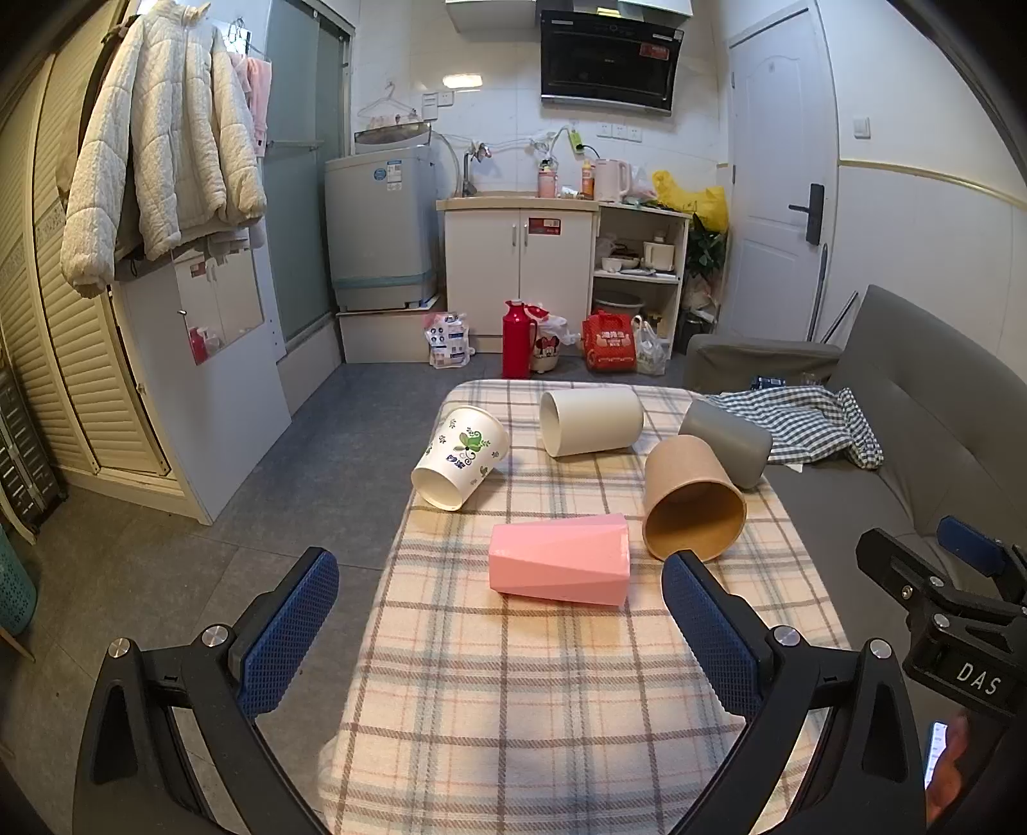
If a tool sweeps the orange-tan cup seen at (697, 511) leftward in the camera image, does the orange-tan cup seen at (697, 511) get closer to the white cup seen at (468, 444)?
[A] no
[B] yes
[B]
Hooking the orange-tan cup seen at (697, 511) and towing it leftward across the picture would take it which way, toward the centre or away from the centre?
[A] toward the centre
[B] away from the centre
[A]
